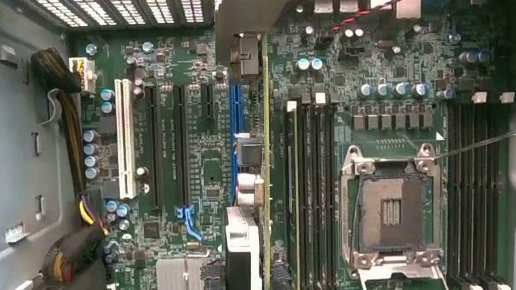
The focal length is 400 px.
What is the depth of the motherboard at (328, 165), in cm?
30.3
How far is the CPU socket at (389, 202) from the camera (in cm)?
29.7
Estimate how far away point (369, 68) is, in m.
0.293
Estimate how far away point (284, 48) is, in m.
0.292
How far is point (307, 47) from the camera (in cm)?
29.2
